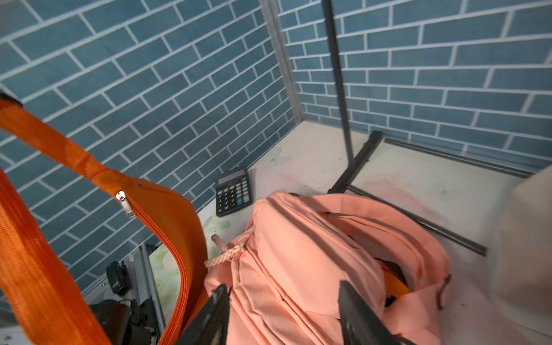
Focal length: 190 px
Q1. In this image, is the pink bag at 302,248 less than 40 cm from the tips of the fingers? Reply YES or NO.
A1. YES

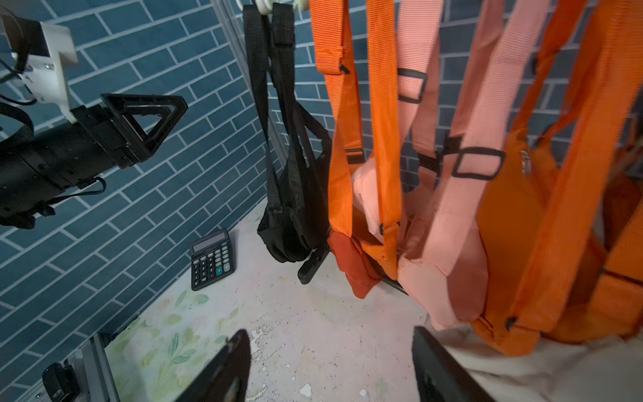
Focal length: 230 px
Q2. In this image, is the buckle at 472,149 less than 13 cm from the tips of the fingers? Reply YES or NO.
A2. NO

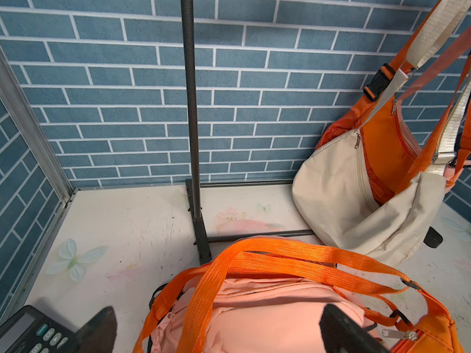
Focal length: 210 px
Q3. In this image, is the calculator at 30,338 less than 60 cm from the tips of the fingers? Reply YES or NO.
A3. YES

